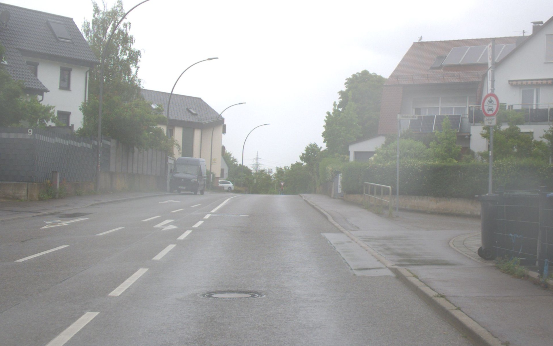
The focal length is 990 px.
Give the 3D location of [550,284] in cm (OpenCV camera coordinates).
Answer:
(319, 132, 1143)

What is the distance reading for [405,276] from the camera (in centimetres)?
1338

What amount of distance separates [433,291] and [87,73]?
5238cm

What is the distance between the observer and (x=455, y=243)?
19622mm

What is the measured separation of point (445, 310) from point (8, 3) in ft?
175

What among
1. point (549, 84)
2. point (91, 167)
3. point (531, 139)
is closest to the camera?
point (91, 167)

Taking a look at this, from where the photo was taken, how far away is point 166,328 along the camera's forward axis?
9.24 meters

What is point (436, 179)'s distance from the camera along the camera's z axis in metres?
39.2

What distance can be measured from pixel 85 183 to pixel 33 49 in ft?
54.2

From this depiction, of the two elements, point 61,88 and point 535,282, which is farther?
point 61,88

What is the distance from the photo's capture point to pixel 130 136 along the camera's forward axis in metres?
55.8

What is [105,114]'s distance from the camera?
54270mm

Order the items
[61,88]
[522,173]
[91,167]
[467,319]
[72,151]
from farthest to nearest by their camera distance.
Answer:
[61,88] > [91,167] > [72,151] > [522,173] > [467,319]

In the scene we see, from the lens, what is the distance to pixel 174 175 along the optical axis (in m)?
72.6

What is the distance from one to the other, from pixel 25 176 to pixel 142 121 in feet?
61.1

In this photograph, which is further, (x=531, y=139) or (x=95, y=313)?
(x=531, y=139)

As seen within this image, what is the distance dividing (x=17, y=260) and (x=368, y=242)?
7.22 metres

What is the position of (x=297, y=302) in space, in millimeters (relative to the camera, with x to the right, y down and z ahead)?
(260, 1488, 11086)

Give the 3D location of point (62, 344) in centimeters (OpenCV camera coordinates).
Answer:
(-179, 147, 834)

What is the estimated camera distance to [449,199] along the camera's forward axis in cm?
3895

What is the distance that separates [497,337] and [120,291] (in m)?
5.17

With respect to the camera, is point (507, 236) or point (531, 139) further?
point (531, 139)

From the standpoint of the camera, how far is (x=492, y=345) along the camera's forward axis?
8035 millimetres
